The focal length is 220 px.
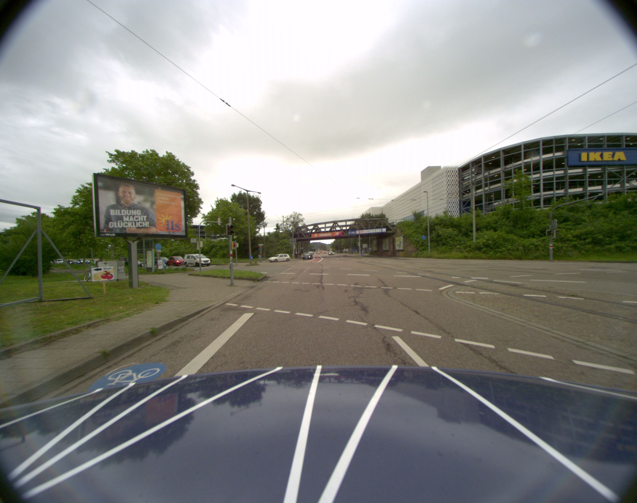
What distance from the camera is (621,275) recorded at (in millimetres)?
11030

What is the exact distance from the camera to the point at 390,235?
53.0 m

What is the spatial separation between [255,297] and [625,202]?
45953mm

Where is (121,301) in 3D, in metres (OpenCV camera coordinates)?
(-6.93, 1.67, 7.82)

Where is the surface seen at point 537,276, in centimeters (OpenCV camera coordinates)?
(1128, 117, 1158)

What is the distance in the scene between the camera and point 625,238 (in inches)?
912

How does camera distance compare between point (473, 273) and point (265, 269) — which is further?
point (265, 269)

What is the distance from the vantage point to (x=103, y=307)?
22.7ft

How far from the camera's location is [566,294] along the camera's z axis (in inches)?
289

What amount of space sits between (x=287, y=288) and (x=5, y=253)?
2670 centimetres

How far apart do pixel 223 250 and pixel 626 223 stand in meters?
73.5

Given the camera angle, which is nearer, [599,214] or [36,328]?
[36,328]

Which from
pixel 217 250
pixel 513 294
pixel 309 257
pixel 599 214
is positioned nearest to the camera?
pixel 513 294

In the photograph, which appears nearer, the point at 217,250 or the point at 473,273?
the point at 473,273

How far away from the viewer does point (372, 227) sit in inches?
1987

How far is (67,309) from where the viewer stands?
6847 mm

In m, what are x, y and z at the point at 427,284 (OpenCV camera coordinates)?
(4.89, 1.38, 10.14)

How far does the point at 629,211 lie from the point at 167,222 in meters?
48.5

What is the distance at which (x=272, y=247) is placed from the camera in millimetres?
57083

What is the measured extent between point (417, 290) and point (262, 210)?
59876 millimetres

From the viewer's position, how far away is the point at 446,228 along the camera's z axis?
35.2 metres

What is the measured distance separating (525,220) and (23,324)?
45.0 meters

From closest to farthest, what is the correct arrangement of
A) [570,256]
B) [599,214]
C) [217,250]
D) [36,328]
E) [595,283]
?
[36,328], [595,283], [570,256], [599,214], [217,250]
